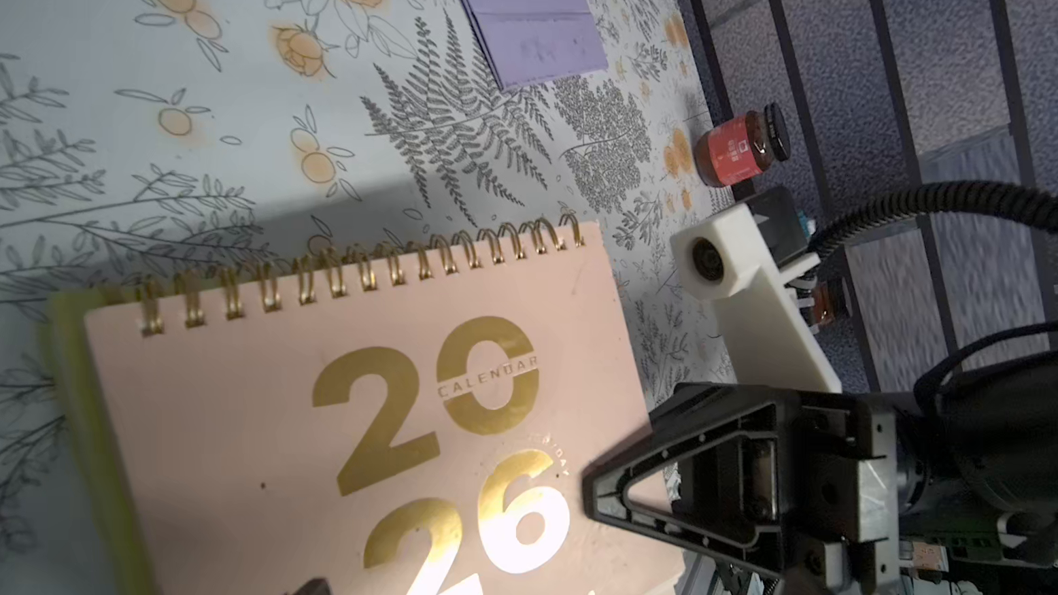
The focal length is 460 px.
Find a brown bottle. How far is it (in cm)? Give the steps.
Pixel: (745, 145)
Endpoints: (730, 121), (754, 175)
Span in pixels = sqrt((754 - 730)^2 + (175 - 121)^2) = 59 px
True span: about 5.9 cm
Distance = focal length * true span / span in pixels = 460 * 5.9 / 59 = 46.0 cm
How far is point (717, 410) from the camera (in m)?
0.179
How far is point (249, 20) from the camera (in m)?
0.167
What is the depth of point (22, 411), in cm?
11.0
